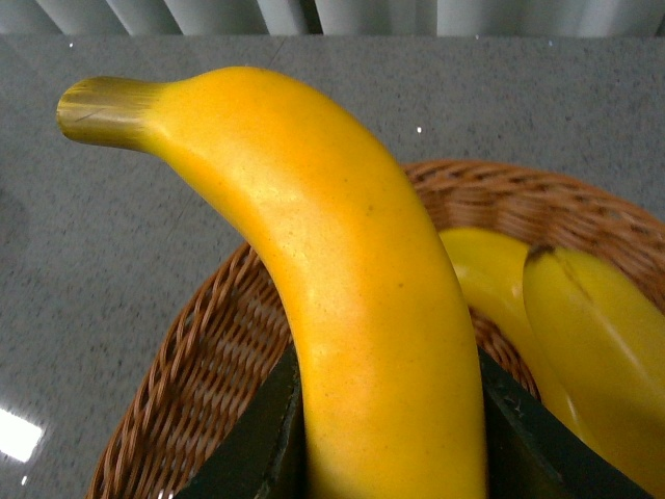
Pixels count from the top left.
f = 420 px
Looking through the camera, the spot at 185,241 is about 310 millimeters away.
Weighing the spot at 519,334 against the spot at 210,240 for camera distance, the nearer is the spot at 519,334.
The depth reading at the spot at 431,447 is 67 millimeters.
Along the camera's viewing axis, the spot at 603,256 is 185 millimeters out.
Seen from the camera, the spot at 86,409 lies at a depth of 263 millimeters.
